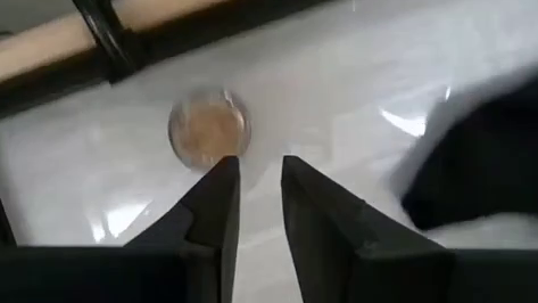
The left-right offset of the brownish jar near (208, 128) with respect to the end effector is 2 centimeters left.
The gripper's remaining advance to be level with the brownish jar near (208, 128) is 7 centimeters.
